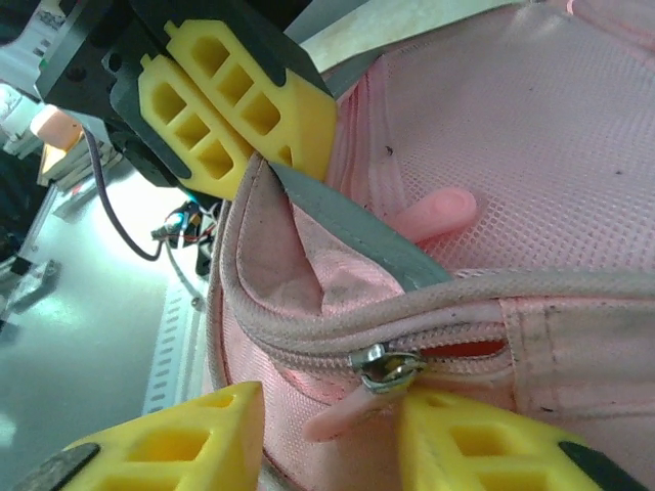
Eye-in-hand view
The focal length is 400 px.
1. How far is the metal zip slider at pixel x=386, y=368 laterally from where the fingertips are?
Right: 0.010 m
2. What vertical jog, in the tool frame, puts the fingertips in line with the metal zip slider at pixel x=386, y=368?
Up: 0.020 m
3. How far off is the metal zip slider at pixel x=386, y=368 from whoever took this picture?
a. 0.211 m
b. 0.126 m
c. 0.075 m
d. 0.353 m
c.
